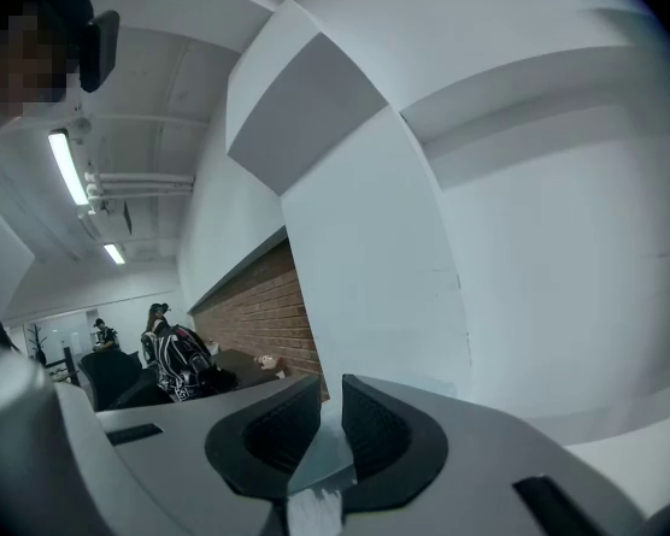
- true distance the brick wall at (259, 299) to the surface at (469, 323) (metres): 1.149
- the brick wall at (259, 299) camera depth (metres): 1.140
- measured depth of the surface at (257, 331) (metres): 1.236
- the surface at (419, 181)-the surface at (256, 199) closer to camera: surface at (419, 181)
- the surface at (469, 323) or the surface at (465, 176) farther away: surface at (465, 176)
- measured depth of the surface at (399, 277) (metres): 0.332
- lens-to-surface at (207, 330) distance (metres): 2.624
